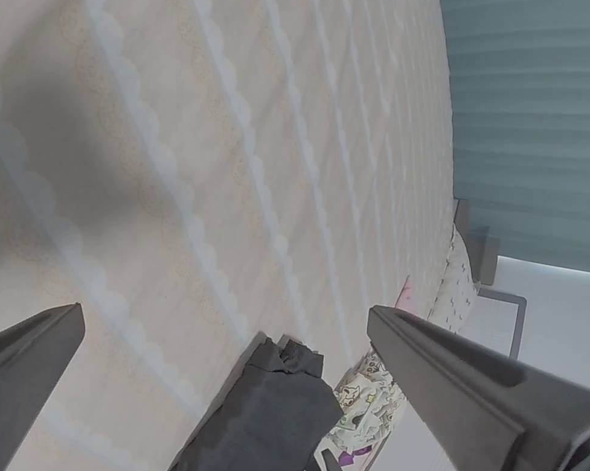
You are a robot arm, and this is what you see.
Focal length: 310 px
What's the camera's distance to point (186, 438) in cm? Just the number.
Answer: 26.8
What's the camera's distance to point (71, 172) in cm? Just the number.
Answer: 13.2
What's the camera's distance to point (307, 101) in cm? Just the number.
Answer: 29.2
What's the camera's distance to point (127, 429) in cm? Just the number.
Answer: 20.7
